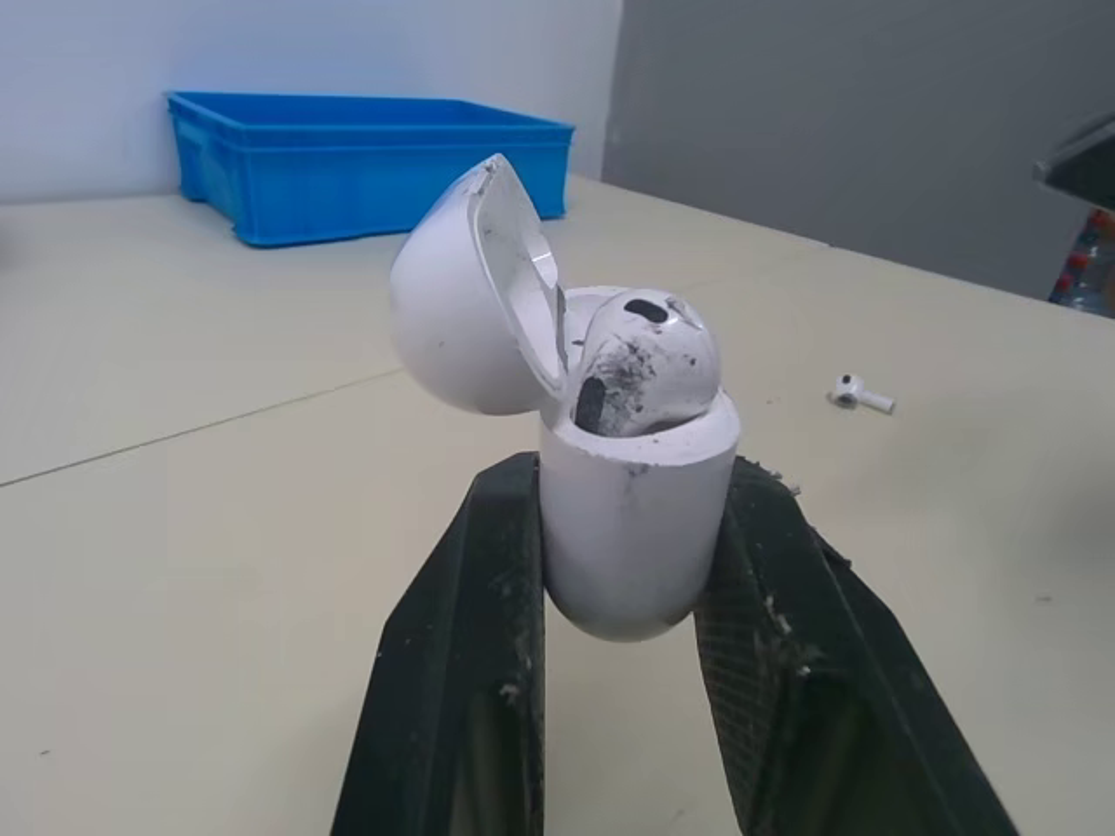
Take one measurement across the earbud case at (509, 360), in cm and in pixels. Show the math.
Physical span ≈ 4.6 cm
Endpoints: (402, 246), (708, 570)
Span in pixels = √((708 - 402)² + (570 - 246)²) = 446 px
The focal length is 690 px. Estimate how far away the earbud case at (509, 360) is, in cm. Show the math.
Distance from the camera = focal length × physical span / span in pixels = 690 × 4.6 / 446 = 7.1 cm
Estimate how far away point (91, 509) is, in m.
0.220
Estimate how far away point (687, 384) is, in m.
0.065
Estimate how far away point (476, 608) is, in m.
0.061
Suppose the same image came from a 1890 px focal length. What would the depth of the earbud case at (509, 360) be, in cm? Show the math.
Distance from the camera = focal length × physical span / span in pixels = 1890 × 4.6 / 446 = 19.5 cm
